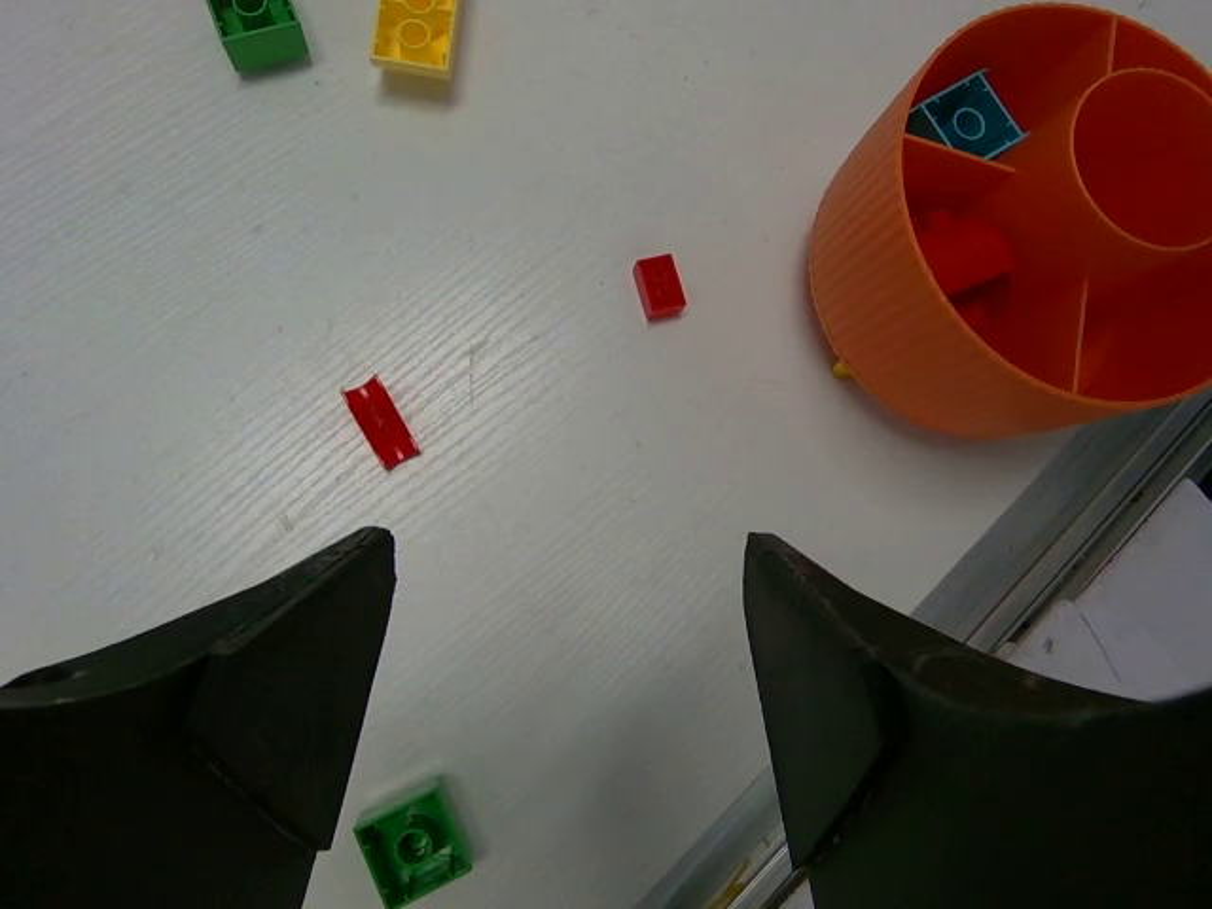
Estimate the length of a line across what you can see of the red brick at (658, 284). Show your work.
Real span ≈ 2.8 cm
Edge pixels: (651, 255), (668, 319)
Apparent span = sqrt((668 - 651)^2 + (319 - 255)^2) = 66 px
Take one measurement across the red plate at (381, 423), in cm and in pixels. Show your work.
Real span ≈ 3.4 cm
Edge pixels: (359, 385), (402, 461)
Apparent span = sqrt((402 - 359)^2 + (461 - 385)^2) = 87 px
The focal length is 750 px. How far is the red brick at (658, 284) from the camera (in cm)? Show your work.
Depth = focal length * real span / apparent span = 750 * 2.8 / 66 = 31.8 cm
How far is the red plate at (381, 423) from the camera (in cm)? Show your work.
Depth = focal length * real span / apparent span = 750 * 3.4 / 87 = 29.3 cm
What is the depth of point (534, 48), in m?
0.33
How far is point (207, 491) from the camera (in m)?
0.28
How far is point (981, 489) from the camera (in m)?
0.34
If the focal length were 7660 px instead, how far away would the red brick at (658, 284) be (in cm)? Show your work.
Depth = focal length * real span / apparent span = 7660 * 2.8 / 66 = 325.0 cm
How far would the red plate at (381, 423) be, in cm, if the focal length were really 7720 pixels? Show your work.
Depth = focal length * real span / apparent span = 7720 * 3.4 / 87 = 301.7 cm
